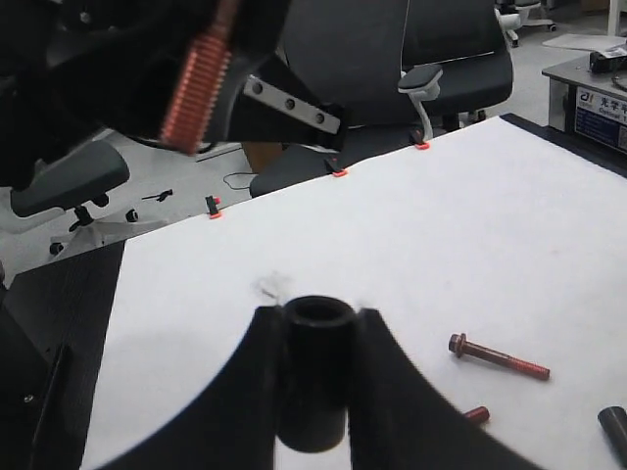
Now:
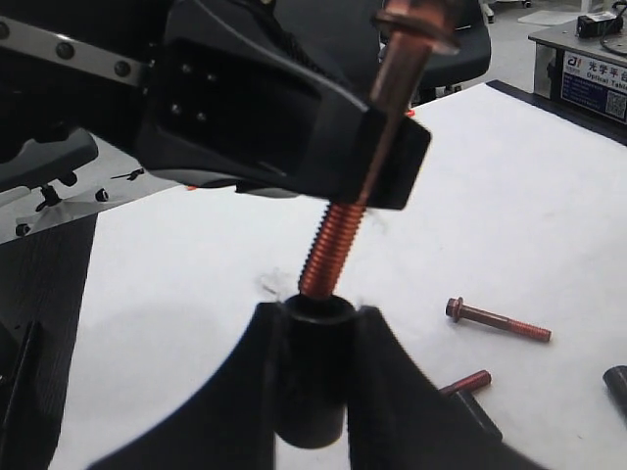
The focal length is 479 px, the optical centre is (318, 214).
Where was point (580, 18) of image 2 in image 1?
[592, 54]
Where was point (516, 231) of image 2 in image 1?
[522, 268]
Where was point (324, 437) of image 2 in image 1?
on the gripper
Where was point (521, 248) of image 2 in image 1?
[526, 285]
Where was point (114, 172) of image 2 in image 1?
[144, 193]
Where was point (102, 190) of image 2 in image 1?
[132, 210]
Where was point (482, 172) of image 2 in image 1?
[492, 207]
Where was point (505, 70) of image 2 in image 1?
[528, 94]
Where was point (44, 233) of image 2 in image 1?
[76, 257]
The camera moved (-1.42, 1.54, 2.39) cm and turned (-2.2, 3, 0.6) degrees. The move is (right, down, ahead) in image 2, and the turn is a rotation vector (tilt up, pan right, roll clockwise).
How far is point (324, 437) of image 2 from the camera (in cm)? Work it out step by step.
In image 1: it moves with the camera, so can't triangulate
Depth by eye ≈ 11.2 cm
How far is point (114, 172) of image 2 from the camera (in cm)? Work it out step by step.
In image 1: (144, 193)
Lens distortion: small
Corrected for the turn = (144, 193) rotated by (2.2, -3, -0.6) degrees = (114, 176)
Disparity in y = 176 - 172 = 4 px, too small to triangulate
Depth by eye ≈ 246.9 cm
